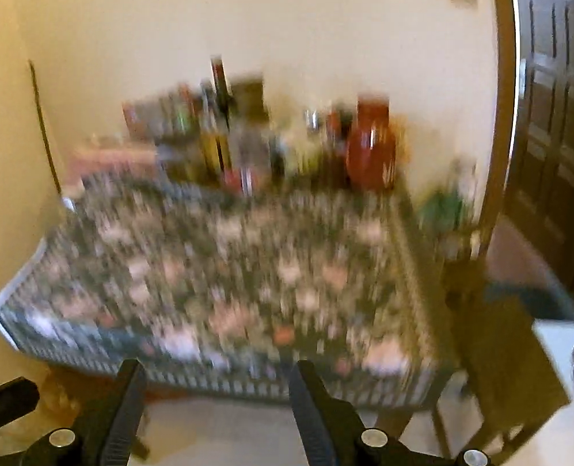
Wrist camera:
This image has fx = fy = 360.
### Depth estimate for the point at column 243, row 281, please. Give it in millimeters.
525 mm

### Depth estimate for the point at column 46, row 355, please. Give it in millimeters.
515 mm

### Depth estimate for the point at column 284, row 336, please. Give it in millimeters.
431 mm

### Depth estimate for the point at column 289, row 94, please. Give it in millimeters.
980 mm

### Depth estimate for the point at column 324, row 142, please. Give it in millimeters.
757 mm

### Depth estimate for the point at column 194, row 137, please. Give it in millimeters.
750 mm

